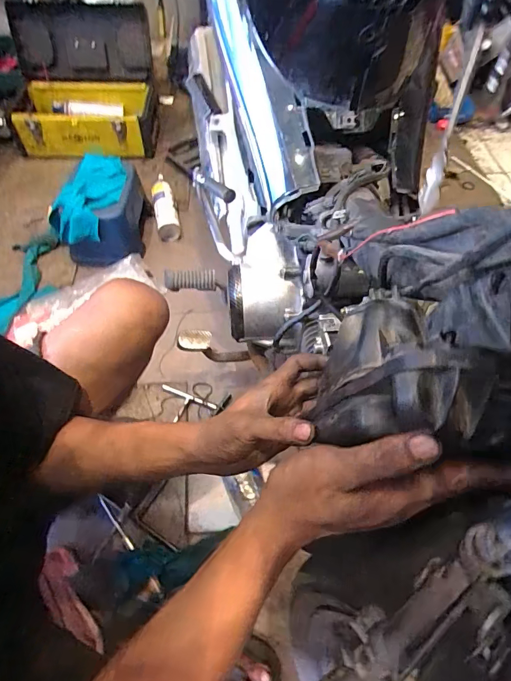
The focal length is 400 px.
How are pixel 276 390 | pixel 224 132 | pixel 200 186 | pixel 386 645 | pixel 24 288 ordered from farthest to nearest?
pixel 24 288 → pixel 224 132 → pixel 200 186 → pixel 276 390 → pixel 386 645

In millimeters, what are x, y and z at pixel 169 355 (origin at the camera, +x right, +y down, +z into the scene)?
(-214, 37, 990)

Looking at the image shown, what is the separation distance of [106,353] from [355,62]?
0.470 metres

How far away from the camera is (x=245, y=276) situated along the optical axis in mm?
631

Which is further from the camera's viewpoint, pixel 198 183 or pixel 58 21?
pixel 58 21

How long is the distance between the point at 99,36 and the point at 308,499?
1.913 m

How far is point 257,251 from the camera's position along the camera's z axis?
64.4 centimetres

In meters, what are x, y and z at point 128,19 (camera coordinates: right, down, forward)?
(-0.471, -1.185, 1.472)

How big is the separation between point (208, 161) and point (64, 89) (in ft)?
3.442

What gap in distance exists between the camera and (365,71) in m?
0.480

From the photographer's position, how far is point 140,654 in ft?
0.872

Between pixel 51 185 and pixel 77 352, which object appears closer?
pixel 77 352

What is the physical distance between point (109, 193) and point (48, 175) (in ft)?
2.084

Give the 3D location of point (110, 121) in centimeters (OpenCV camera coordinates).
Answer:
(-51.3, -77.3, 140.7)

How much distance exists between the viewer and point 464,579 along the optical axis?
18.4cm

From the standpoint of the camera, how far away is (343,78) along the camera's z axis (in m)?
0.500

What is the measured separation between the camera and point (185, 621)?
0.854 ft

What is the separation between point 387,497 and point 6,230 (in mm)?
1416

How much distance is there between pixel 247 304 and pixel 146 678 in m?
0.460

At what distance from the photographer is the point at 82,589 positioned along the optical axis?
68.8 cm

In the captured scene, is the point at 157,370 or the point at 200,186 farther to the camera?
the point at 157,370

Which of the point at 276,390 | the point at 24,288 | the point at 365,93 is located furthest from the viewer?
the point at 24,288

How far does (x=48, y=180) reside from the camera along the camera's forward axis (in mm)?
1555
